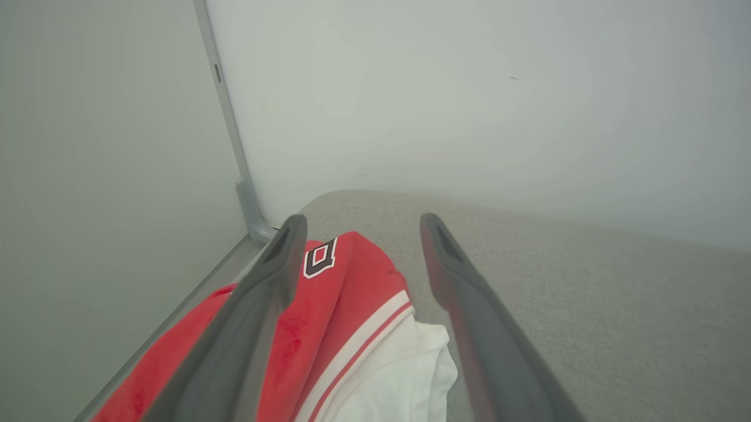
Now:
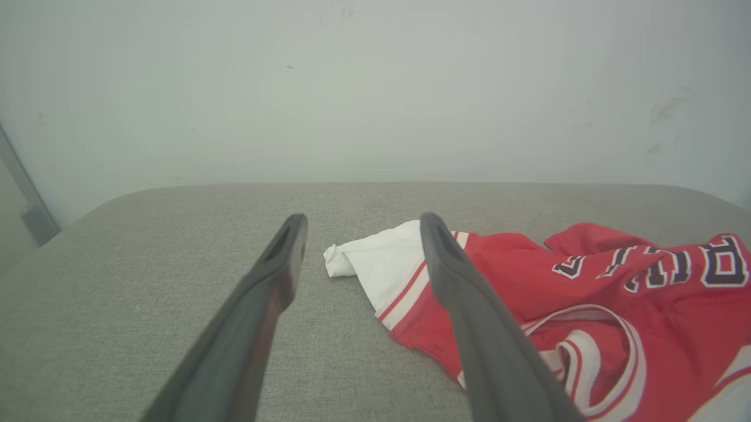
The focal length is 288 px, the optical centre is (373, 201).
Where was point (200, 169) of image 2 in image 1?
[391, 171]
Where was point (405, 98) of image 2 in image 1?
[655, 126]
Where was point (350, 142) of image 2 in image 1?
[562, 167]
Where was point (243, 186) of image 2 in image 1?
[453, 208]
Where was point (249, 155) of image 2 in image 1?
[442, 165]
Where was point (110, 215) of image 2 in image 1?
[340, 219]
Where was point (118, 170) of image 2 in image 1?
[321, 160]
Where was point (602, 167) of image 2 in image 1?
out of view
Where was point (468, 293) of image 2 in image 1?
on the gripper
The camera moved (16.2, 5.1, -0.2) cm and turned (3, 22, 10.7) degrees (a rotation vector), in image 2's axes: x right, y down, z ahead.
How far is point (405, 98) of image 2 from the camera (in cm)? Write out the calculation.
In image 1: (655, 126)
Lens distortion: too large to triangulate
Depth: about 57.8 cm
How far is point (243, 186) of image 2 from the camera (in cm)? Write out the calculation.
In image 1: (453, 208)
Lens distortion: small
Without the rotation = (453, 208) rotated by (-3, -22, -10.7) degrees = (342, 218)
Parallax in x = 342 - 243 = 99 px
Pixels from centre = 342 - 373 = -31 px
Depth = (focal length * move right - pixels from centre * move ahead) / parallax = (288 * 16.2 - (-31) * (-0.2)) / 99 = (4665.6 - 6.2) / 99 = 4659.4 / 99 = 47.1 cm
